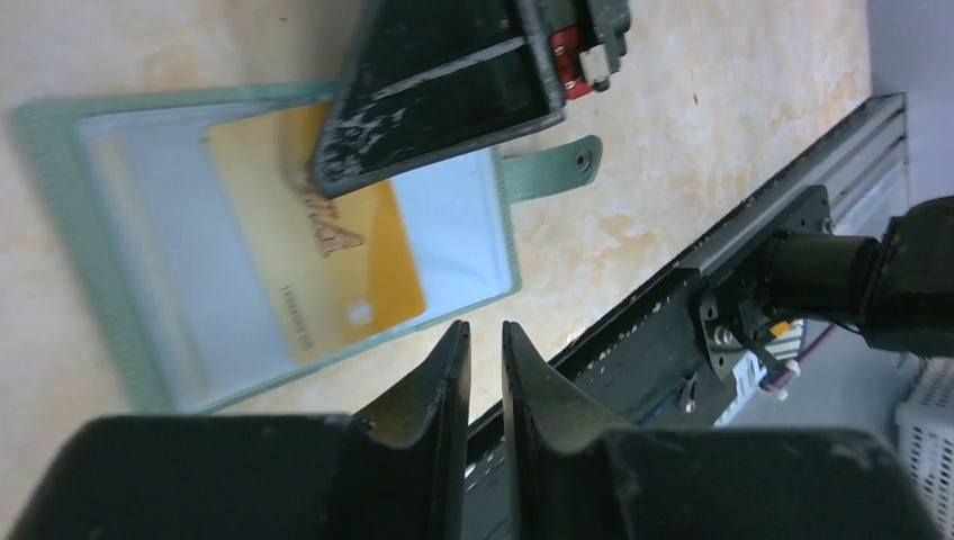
Looking down the gripper's axis, how far ahead of the tips is the sage-green folding card holder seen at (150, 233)? Measured along the approach axis, the fingertips are short of the sage-green folding card holder by 26 millimeters.
